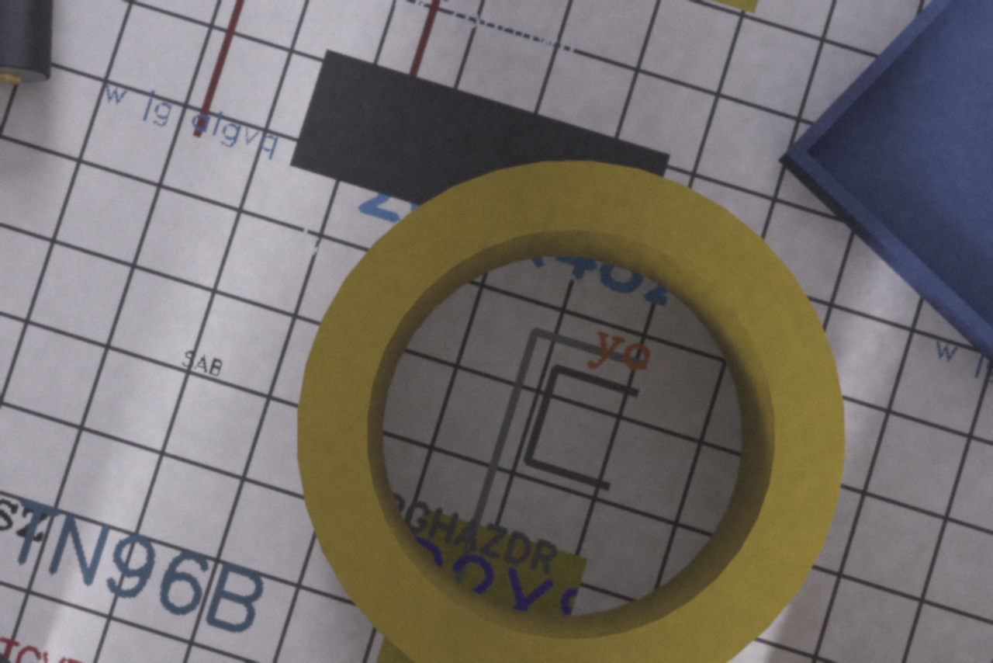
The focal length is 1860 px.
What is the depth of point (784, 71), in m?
0.398
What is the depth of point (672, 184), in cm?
34.8
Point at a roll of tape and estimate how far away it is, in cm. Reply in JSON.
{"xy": [665, 252], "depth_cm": 34.7}
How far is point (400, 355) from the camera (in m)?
0.392
